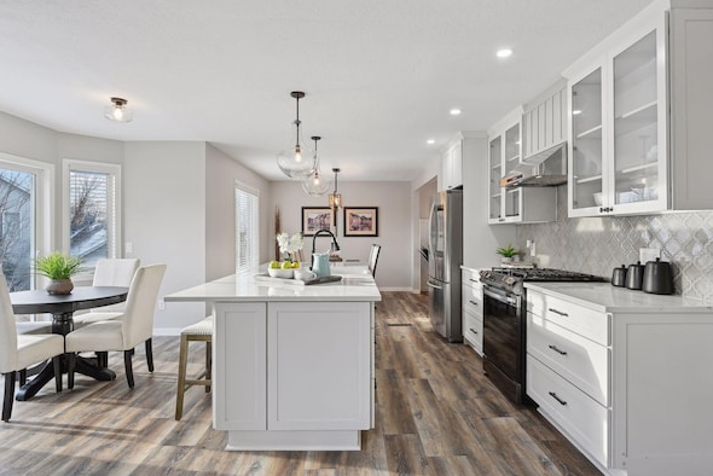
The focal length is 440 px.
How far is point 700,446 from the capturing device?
209cm

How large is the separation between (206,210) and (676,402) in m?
4.84

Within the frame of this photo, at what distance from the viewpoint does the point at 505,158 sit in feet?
14.3

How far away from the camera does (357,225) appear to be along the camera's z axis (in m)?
9.33

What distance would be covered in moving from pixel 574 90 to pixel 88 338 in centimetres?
400

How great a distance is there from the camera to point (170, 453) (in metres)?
2.48

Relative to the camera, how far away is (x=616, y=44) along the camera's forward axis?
8.10 feet

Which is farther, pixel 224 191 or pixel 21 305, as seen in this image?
pixel 224 191

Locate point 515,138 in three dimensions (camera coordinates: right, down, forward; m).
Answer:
(1.52, -0.96, 4.17)

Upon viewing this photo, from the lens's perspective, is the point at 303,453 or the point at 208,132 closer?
the point at 303,453

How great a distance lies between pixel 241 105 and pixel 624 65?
291 cm

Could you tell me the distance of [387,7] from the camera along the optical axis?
7.22 feet

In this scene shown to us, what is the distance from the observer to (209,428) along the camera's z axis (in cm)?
281

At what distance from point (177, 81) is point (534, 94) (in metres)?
2.82

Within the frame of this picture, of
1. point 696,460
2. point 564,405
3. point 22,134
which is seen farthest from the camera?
point 22,134

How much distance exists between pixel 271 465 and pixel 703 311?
90.4 inches

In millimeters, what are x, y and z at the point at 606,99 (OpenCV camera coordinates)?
(1480, -821, 2573)

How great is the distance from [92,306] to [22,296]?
0.63 metres

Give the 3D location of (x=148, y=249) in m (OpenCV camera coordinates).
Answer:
(-2.55, 0.14, 5.37)

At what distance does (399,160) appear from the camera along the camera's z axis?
6.69m

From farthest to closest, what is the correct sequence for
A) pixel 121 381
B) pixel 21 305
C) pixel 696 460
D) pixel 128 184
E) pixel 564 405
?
pixel 128 184 → pixel 121 381 → pixel 21 305 → pixel 564 405 → pixel 696 460

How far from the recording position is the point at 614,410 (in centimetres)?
210
